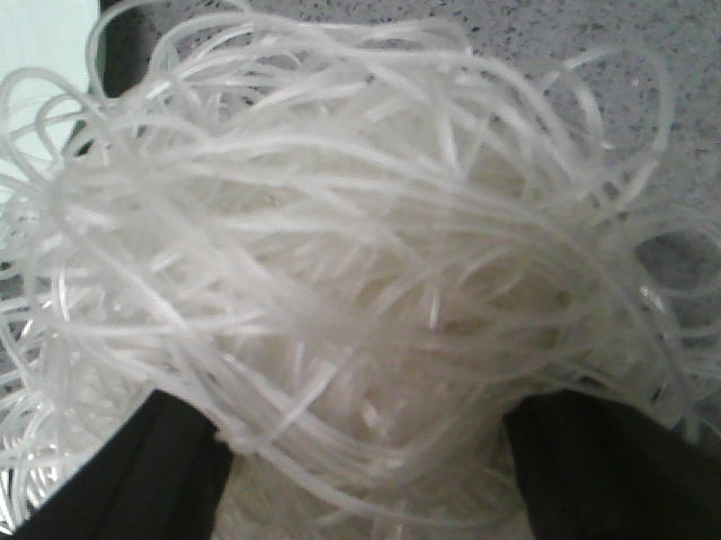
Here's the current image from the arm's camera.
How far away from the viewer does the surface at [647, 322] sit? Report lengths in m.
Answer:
0.123
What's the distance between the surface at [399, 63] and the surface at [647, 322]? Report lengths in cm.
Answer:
7.9
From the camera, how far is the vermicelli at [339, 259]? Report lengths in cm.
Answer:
9.9
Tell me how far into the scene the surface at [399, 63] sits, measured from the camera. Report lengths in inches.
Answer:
3.7
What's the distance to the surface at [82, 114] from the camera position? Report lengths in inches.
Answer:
7.8
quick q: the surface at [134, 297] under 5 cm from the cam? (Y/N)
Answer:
N
